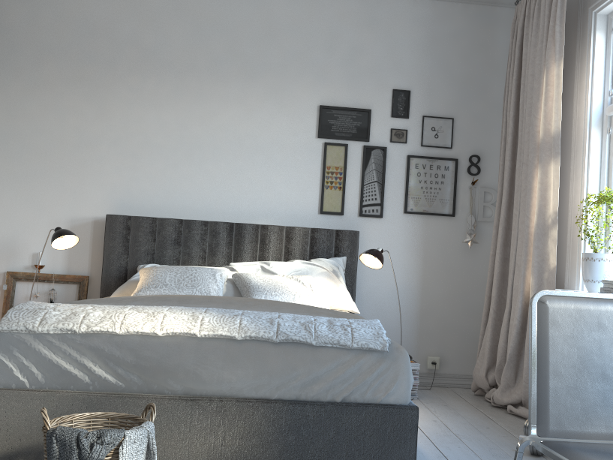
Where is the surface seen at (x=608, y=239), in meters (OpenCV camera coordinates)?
(1.57, 0.05, 3.40)

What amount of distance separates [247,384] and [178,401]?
0.84 feet

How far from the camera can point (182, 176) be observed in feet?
15.1

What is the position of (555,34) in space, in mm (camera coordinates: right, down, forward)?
(1409, -1104, 3721)

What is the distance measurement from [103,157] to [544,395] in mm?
3673

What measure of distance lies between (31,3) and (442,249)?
3.29 meters

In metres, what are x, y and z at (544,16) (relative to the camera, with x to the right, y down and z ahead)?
(1.43, -1.28, 3.94)

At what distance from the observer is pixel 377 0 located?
187 inches

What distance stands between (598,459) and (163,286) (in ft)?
8.95

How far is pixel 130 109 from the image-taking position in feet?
15.1

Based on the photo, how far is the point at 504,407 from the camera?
4.01m

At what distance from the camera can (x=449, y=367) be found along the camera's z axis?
4.67 m

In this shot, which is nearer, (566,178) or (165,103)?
(566,178)

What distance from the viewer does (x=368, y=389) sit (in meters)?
2.44

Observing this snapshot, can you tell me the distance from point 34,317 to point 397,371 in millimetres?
1337

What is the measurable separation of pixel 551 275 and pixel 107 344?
244cm

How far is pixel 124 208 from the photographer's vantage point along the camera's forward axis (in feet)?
15.0

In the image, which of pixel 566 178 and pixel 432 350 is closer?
pixel 566 178

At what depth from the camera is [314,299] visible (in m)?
3.86

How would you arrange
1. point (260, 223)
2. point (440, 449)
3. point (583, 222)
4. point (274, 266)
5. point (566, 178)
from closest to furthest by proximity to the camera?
point (440, 449)
point (583, 222)
point (566, 178)
point (274, 266)
point (260, 223)

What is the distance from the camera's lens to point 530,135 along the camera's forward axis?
3.90 metres

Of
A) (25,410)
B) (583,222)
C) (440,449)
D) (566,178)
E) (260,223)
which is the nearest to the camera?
(25,410)
